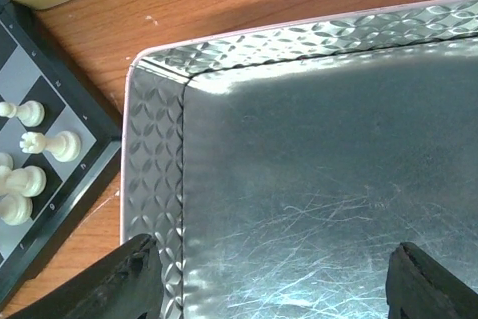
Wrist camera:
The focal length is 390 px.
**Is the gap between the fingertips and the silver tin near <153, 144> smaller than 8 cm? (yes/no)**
no

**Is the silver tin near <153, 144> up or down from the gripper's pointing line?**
down

